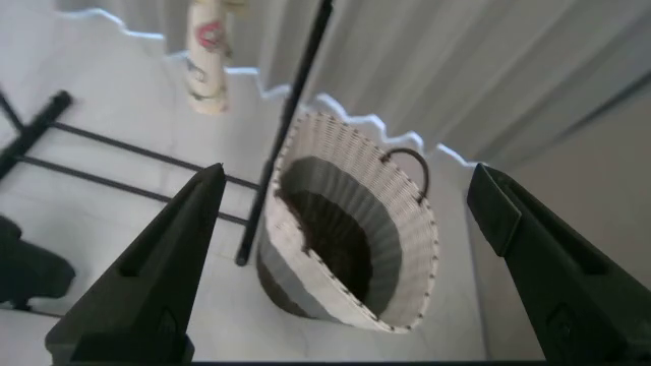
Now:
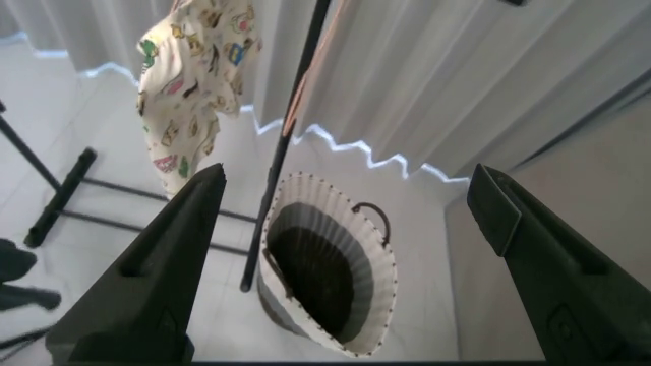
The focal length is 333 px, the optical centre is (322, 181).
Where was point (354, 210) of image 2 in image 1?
[383, 160]
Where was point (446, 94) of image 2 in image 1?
[476, 56]
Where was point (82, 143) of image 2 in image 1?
[58, 85]
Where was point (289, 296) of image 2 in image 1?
[306, 248]
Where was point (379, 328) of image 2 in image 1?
[417, 299]
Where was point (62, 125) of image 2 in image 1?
[35, 65]
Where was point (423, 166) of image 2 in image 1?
[439, 146]
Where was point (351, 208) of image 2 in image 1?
[379, 158]
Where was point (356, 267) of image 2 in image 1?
[376, 239]
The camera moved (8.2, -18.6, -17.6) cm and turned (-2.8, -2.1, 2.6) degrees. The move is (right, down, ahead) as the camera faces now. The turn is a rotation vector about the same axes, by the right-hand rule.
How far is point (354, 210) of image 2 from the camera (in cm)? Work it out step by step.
Same point in image 1: (383, 160)
Lens distortion: small
Corrected for the turn = (383, 160) rotated by (2.8, 2.1, -2.6) degrees = (395, 140)
Parallax in y = 140 - 210 = -70 px
Pixels from centre = 140 - 181 = -41 px
Depth = (focal length * move down - pixels from centre * move ahead) / parallax = (333 * (-18.6) - (-41) * (-17.6)) / (-70) = (-6193.8 - 721.6) / (-70) = -6915.4 / (-70) = 98.8 cm
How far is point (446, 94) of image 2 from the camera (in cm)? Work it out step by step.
Same point in image 1: (476, 56)
Lens distortion: small
Corrected for the turn = (476, 56) rotated by (2.8, 2.1, -2.6) degrees = (488, 27)
Parallax in y = 27 - 94 = -67 px
Pixels from centre = 27 - 181 = -154 px
Depth = (focal length * move down - pixels from centre * move ahead) / parallax = (333 * (-18.6) - (-154) * (-17.6)) / (-67) = (-6193.8 - 2710.4) / (-67) = -8904.2 / (-67) = 132.9 cm
